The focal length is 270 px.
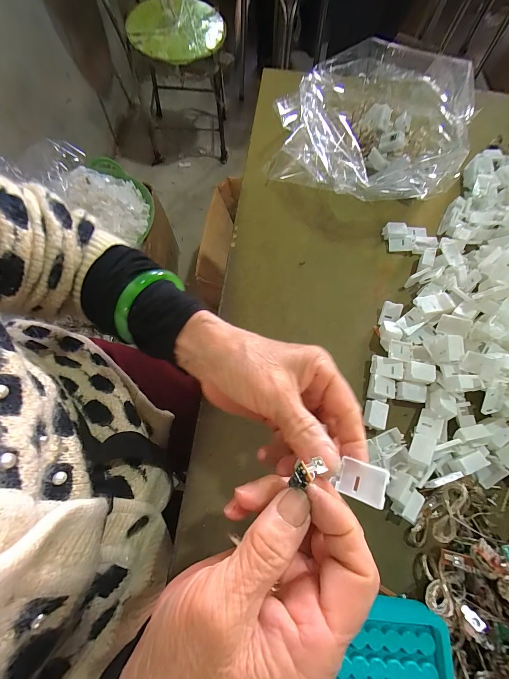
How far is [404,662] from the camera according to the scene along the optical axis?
0.603 ft

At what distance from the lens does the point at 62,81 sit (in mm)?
1013

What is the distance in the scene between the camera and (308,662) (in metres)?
0.102

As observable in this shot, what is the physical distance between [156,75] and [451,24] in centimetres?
183.1

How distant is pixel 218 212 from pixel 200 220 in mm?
284

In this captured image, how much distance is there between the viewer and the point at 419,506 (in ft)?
0.763

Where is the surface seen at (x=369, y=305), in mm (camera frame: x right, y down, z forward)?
(133, -40, 317)

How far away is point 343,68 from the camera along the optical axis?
1.202 feet

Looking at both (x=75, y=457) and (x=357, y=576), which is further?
(x=75, y=457)

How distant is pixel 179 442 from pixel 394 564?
25.3 centimetres

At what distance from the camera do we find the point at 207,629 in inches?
4.10

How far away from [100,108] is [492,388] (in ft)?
5.588

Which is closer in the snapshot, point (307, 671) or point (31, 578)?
point (307, 671)

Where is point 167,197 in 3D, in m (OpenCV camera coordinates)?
(-0.426, -0.695, 1.342)

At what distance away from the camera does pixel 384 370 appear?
10.77 inches

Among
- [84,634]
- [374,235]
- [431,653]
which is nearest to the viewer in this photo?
[431,653]

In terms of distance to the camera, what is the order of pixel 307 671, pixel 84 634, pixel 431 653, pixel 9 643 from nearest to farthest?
pixel 307 671
pixel 9 643
pixel 431 653
pixel 84 634

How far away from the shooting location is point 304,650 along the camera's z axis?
0.341 feet

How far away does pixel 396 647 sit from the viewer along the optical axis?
0.611ft

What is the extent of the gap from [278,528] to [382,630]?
152 mm

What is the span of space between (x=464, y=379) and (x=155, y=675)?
0.280m

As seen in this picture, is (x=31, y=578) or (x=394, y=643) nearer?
(x=31, y=578)

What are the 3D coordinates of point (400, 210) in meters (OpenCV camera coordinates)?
(0.195, -0.171, 0.365)
